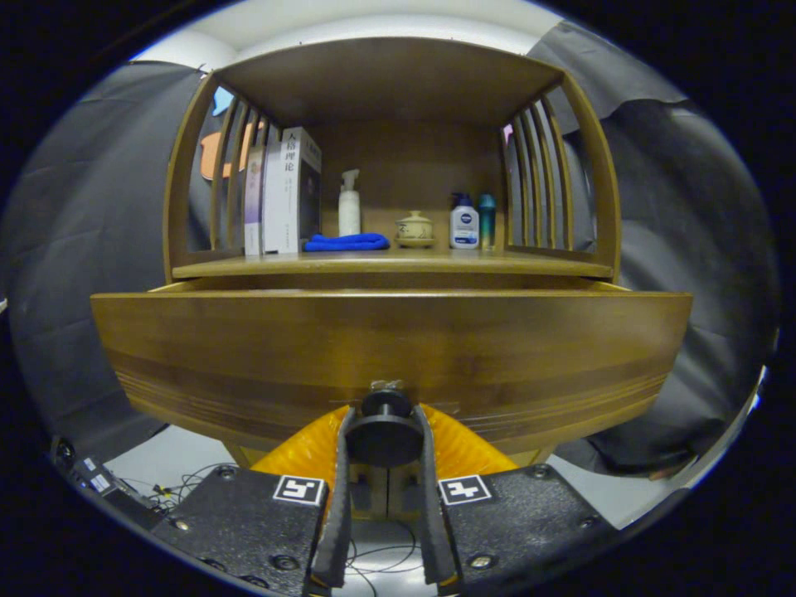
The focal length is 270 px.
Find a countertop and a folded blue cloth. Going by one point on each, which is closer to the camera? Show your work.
Countertop: at (555, 264), depth ≈ 25.8 cm
Folded blue cloth: at (347, 242), depth ≈ 43.9 cm
Comparison: 25.8 < 43.9
Closer to the camera: countertop
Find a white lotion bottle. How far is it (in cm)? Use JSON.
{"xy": [464, 222], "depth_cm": 52.7}
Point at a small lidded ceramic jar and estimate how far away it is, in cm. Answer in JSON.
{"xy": [414, 229], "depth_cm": 49.6}
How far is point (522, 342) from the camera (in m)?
0.14
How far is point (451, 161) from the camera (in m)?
0.52
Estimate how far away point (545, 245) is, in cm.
41.0
